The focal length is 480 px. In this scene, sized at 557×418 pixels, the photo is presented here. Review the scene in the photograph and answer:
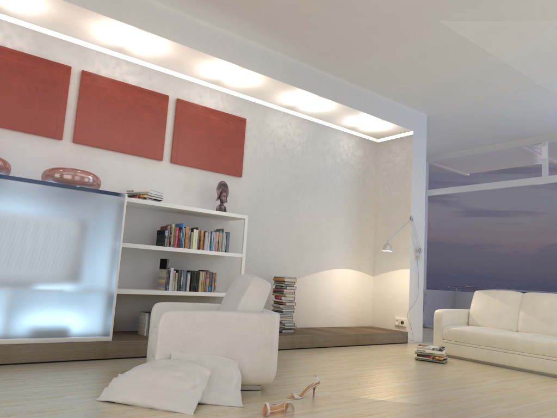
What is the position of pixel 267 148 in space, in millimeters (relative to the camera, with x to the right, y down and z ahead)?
(-146, -829, 6654)

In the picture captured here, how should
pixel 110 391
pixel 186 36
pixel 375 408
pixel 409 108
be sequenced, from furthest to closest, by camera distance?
pixel 409 108, pixel 186 36, pixel 375 408, pixel 110 391

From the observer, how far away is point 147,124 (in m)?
5.55

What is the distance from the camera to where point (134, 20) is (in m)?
4.83

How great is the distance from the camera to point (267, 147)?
6.65 meters

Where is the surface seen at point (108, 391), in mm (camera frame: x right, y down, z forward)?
(-1106, 1184, 3139)

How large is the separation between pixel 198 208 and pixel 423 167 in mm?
3953

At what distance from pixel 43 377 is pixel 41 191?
1575mm

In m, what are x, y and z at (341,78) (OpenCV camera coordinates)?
(0.87, -1.78, 6.60)

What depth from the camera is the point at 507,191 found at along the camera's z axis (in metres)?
13.1

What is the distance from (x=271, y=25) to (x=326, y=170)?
8.50ft

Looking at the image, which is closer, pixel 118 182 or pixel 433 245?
pixel 118 182

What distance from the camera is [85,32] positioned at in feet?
16.5

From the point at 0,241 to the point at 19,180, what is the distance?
1.77ft

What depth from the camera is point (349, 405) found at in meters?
3.36

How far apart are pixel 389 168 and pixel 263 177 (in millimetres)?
2376

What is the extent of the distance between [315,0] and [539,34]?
2456 mm

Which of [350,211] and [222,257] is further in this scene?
[350,211]

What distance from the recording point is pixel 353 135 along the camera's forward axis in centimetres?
774

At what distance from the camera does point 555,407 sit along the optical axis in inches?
145

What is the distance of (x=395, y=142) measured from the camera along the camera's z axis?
780 centimetres

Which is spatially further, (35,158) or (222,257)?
(222,257)

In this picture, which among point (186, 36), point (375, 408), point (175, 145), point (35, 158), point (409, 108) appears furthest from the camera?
point (409, 108)
